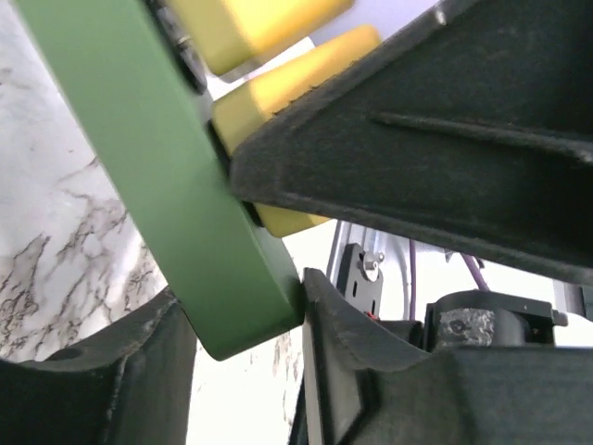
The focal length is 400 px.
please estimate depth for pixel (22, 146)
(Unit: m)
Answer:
About 0.160 meters
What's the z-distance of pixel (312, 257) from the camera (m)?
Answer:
About 0.334 meters
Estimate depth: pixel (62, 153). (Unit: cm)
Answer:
About 17.4 centimeters
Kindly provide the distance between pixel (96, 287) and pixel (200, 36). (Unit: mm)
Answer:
About 131 millimeters
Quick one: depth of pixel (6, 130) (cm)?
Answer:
About 15.6 centimeters
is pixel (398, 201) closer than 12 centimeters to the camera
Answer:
Yes
